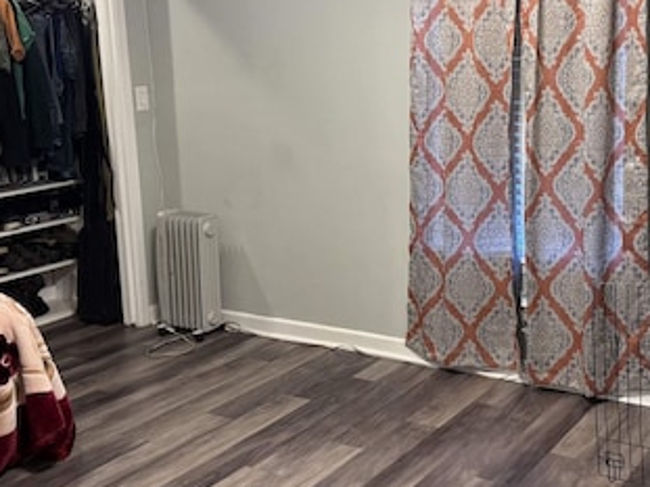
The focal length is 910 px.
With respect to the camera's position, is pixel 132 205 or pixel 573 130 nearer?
pixel 573 130

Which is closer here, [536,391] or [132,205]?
[536,391]

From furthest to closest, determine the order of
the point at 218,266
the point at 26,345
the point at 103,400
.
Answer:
the point at 218,266 → the point at 103,400 → the point at 26,345

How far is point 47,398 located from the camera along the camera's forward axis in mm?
3334

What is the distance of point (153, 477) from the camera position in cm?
328

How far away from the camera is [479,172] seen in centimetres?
378

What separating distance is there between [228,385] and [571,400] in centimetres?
149

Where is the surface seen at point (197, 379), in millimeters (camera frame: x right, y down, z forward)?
(-563, 608, 4188)

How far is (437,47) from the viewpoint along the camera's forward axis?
12.4 feet

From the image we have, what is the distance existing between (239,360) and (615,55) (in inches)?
87.6

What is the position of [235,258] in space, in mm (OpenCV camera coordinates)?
(-458, 74, 4795)

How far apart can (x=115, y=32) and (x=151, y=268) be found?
1232 mm

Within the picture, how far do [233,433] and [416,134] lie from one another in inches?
57.5

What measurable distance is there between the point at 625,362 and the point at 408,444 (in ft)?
3.15

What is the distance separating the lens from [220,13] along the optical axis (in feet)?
14.9

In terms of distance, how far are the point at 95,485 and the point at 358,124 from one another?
191cm

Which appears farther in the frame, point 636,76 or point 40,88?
point 40,88

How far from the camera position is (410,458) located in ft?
10.8

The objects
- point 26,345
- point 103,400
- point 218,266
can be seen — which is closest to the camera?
point 26,345

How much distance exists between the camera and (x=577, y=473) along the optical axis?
309 cm

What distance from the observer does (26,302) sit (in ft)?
16.7

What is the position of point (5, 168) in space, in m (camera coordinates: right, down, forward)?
(-1.60, -0.38, 4.79)

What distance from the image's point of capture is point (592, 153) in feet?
11.4
